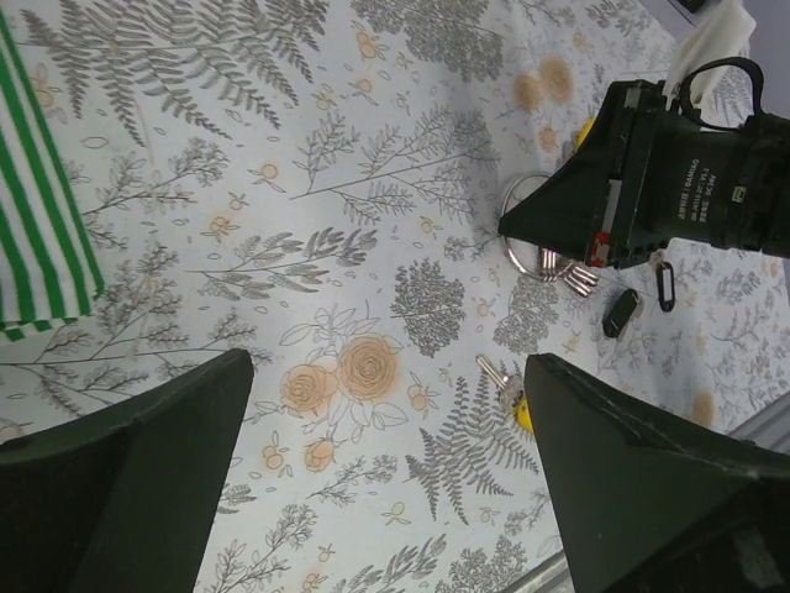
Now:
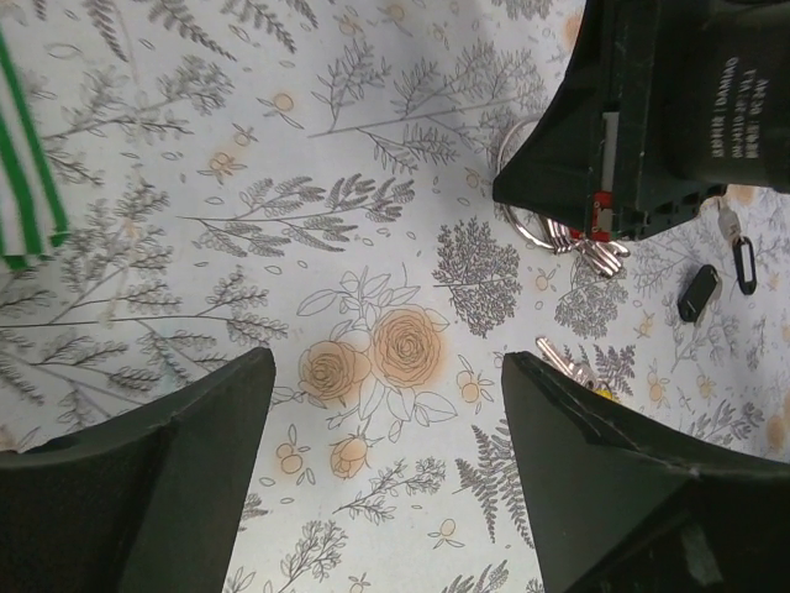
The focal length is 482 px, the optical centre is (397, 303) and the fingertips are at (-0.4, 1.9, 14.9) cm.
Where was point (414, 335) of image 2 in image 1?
[373, 357]
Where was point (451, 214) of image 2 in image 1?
[407, 256]
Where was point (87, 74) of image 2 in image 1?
[114, 160]
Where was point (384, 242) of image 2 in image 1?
[351, 283]
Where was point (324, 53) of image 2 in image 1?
[303, 127]
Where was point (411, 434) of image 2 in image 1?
[370, 436]
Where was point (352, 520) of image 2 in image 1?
[321, 504]
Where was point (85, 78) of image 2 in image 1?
[113, 163]
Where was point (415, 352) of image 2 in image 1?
[374, 371]
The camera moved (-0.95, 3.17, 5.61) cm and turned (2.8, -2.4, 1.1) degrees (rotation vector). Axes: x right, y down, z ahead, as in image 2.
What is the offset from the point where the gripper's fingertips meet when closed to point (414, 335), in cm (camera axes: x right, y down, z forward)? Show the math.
Same point in image 1: (373, 357)
Lens distortion: small
Without the rotation = (373, 357) rotated by (-2.8, 2.4, -1.1) degrees = (394, 381)
Disparity in y = 381 − 335 = 46 px
Pixels from centre = 381 − 303 = 78 px
Depth = (focal length × move down − pixels from centre × move ahead) ÷ disparity = (482 × 3.17 − 78 × 5.61) ÷ 46 = (1527.94 − 437.58) ÷ 46 = 1090.36 ÷ 46 = 23.7 cm
Right of the camera = (x − centre x) × depth ÷ focal length = (414 − 397) × 23.7 ÷ 482 = 0.8 cm
Down from the camera = (y − centre y) × depth ÷ focal length = (335 − 303) × 23.7 ÷ 482 = 1.6 cm
From the fingertips = (right, down, depth) − fingertips = (0.8, 1.6, 23.7) − (-0.4, 1.9, 14.9) = (1.2, -0.3, 8.8) cm
Between the fingers? no
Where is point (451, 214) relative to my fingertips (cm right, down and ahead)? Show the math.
Same point in image 1: (407, 256)
Lens distortion: small
Without the rotation = (407, 256) rotated by (-2.8, 2.4, -1.1) degrees = (426, 279)
Disparity in y = 279 − 214 = 65 px
Pixels from centre = 279 − 303 = -24 px
Depth = (focal length × move down − pixels from centre × move ahead) ÷ disparity = (482 × 3.17 − (-24) × 5.61) ÷ 65 = (1527.94 − (-134.64)) ÷ 65 = 1662.58 ÷ 65 = 25.6 cm
Right of the camera = (x − centre x) × depth ÷ focal length = (451 − 397) × 25.6 ÷ 482 = 2.9 cm
Down from the camera = (y − centre y) × depth ÷ focal length = (214 − 303) × 25.6 ÷ 482 = -4.7 cm
From the fingertips = (right, down, depth) − fingertips = (2.9, -4.7, 25.6) − (-0.4, 1.9, 14.9) = (3.3, -6.6, 10.7) cm
Between the fingers? no
